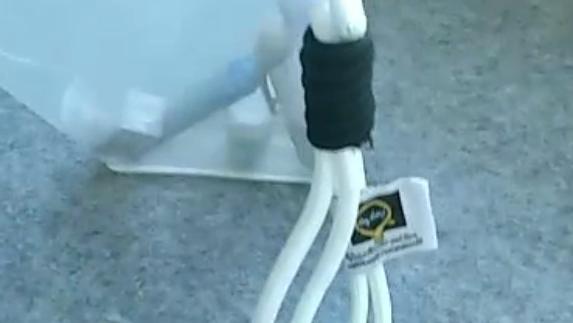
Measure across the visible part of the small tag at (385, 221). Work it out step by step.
Real size ≈ 1.9 cm
Edge pixels: (376, 187), (396, 257)
Apparent size = √((396 - 376)² + (257 - 187)²) = 73 px
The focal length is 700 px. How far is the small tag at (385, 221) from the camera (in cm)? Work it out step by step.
Depth = focal length · real size / apparent size = 700 · 1.9 / 73 = 18.2 cm
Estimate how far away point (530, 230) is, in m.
0.310
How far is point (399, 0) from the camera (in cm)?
43.6
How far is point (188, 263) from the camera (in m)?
0.301
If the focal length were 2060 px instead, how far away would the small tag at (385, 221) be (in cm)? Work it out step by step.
Depth = focal length · real size / apparent size = 2060 · 1.9 / 73 = 53.6 cm
